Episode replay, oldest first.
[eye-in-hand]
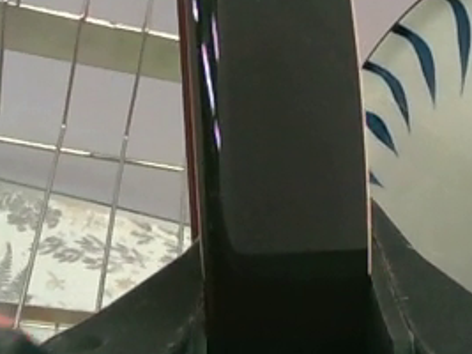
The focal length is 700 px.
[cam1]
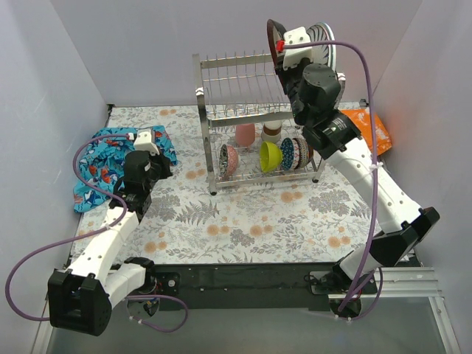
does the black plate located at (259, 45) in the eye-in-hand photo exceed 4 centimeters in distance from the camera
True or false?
true
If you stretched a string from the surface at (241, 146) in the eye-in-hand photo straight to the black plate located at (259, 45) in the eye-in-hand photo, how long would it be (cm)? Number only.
1.3
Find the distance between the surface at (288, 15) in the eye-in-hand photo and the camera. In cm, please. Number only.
9.0
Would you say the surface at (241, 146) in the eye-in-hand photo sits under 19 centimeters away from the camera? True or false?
true
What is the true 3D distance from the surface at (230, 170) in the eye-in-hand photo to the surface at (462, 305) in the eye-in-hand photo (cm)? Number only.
3.3
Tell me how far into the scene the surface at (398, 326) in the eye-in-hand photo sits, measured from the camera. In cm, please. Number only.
8.0
